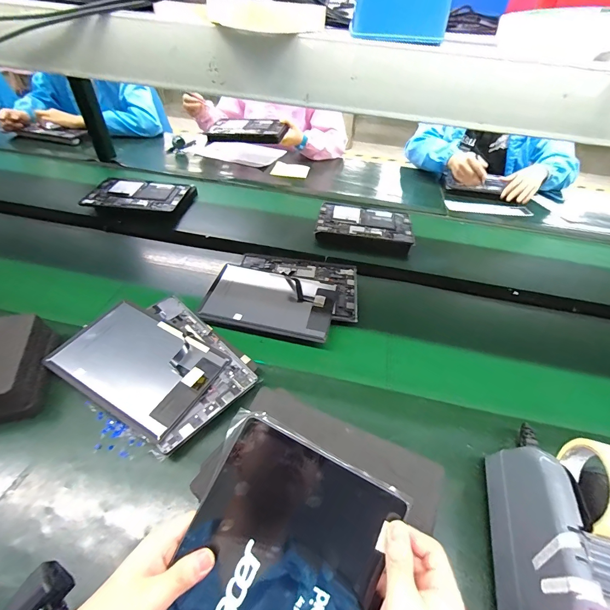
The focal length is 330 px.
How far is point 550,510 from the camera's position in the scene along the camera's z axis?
0.336 metres

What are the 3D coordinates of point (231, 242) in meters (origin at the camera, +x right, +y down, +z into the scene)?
(-0.197, -0.168, 0.892)

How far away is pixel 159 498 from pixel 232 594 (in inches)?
8.19

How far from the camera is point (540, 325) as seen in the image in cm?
78.5

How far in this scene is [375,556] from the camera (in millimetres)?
291

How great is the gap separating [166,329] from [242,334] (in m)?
0.133

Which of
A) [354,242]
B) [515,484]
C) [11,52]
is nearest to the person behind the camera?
[11,52]

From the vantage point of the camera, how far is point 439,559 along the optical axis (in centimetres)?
28.9

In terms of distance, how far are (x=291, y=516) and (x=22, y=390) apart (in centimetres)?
44.3

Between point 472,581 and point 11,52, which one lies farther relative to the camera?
point 472,581

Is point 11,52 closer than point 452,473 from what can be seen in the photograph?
Yes

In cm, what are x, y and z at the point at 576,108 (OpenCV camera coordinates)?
(20.6, -14.9, 25.2)

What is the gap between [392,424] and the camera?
52.1 centimetres

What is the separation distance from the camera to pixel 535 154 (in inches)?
48.29

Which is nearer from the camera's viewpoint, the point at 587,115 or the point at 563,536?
the point at 587,115

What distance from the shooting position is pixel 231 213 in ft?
3.390

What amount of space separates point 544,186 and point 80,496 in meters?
1.435

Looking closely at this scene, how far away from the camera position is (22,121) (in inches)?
50.63

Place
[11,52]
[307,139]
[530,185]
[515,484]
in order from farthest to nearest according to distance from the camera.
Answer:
[307,139], [530,185], [515,484], [11,52]

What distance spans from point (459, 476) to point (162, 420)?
43.2cm

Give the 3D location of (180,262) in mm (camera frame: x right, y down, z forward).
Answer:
(-298, -103, 801)

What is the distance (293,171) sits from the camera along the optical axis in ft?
3.825
